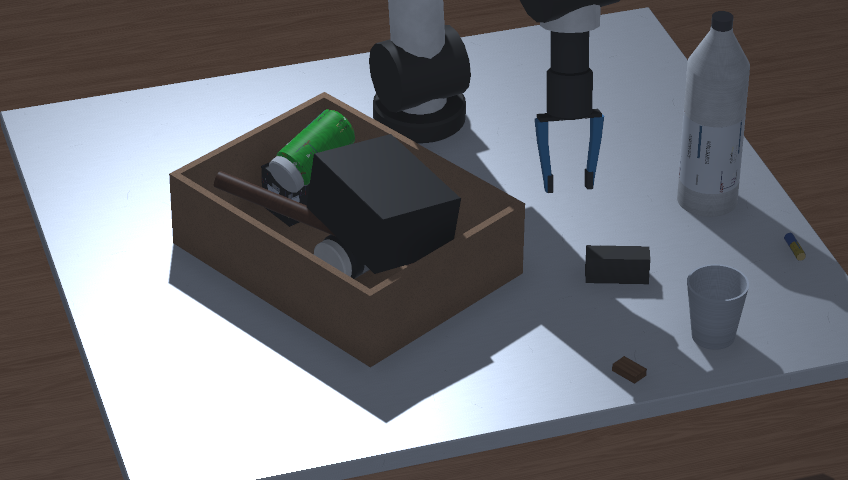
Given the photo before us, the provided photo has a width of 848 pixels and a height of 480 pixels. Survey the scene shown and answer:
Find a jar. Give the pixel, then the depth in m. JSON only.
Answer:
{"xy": [306, 145], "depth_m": 3.814}

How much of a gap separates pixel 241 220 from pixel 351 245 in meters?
0.157

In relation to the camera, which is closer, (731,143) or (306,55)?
(731,143)

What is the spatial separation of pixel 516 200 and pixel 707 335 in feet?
1.068

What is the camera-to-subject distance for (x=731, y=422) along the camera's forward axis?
15.659 ft

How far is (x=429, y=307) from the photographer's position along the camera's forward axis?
12.068ft

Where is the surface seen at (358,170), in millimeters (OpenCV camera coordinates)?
(-89, -94, 3691)

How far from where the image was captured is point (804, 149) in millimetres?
5471

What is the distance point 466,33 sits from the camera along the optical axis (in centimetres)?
582.2

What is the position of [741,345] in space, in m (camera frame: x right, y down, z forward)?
(0.431, 0.143, 3.682)

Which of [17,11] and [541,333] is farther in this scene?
[17,11]

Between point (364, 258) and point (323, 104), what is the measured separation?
375 millimetres

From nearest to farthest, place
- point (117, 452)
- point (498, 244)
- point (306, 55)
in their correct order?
1. point (117, 452)
2. point (498, 244)
3. point (306, 55)

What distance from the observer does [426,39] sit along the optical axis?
4.009 m

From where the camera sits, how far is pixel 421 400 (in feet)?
11.750

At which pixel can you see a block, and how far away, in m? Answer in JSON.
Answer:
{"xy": [629, 369], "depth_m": 3.616}

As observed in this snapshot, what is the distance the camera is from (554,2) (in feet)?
11.719

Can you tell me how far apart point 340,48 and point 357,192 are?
2.151 metres

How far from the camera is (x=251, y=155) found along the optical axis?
3.890 m
